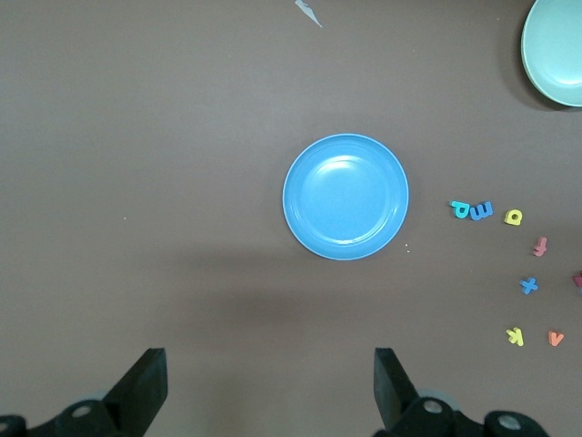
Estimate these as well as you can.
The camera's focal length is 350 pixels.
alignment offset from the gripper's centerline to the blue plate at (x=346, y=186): 94 mm right and 85 mm up
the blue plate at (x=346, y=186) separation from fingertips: 426 mm
